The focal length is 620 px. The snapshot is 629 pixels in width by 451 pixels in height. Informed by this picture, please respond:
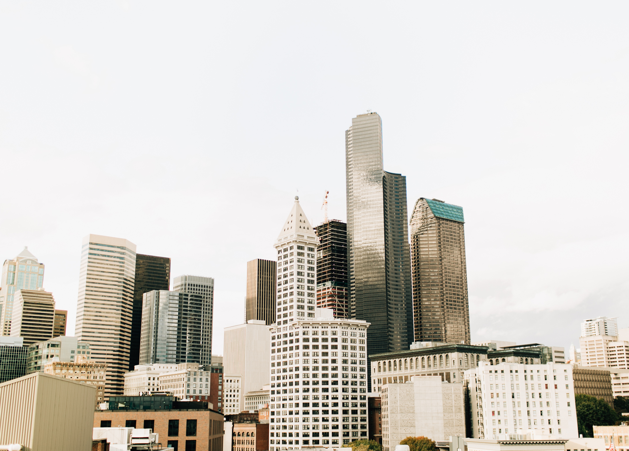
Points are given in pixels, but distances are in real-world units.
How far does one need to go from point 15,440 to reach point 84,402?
1228cm

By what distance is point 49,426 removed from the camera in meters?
46.1

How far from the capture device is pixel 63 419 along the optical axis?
49.2 meters

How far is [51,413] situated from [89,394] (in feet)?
36.9

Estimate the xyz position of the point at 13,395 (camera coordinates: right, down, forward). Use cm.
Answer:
(-2149, 1215, 4419)

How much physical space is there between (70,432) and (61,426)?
110 inches

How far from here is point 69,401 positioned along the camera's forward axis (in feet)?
167

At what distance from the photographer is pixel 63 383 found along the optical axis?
49219 mm

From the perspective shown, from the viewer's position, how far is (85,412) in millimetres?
55469

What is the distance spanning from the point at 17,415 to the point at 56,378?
4504 mm

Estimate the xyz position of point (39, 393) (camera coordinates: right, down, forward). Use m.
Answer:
(-19.66, 11.97, 44.19)

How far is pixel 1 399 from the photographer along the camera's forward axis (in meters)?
44.3

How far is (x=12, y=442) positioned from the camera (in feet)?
141

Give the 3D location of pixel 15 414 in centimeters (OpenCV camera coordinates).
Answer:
(-2110, 1330, 4369)

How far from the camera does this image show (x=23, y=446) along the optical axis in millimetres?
43000

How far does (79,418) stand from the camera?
53.6 metres

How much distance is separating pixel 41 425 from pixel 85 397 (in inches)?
452
